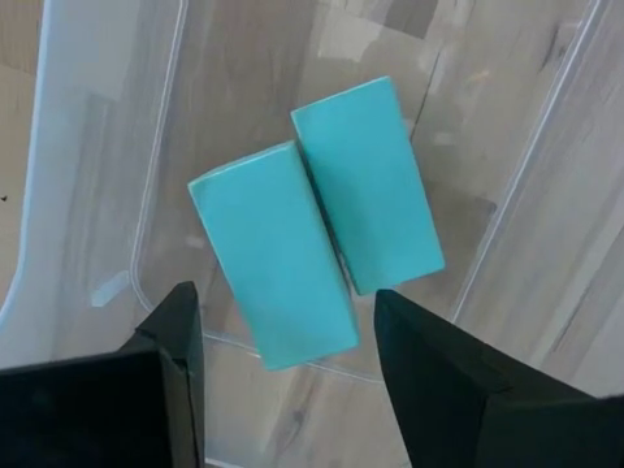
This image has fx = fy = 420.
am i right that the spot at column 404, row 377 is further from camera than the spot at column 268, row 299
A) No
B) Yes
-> A) No
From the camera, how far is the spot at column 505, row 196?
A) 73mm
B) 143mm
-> B) 143mm
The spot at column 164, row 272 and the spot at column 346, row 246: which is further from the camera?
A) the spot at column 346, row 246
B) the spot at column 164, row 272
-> B) the spot at column 164, row 272
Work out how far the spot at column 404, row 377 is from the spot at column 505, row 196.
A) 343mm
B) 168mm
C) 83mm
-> C) 83mm
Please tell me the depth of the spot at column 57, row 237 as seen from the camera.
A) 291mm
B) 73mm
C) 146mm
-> C) 146mm
